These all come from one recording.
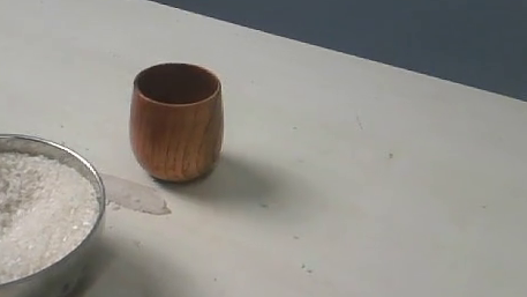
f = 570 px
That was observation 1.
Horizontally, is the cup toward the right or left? Left
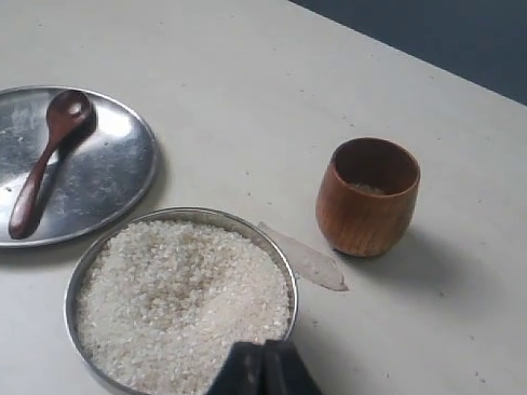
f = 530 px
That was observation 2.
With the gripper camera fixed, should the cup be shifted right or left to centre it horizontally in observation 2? Left
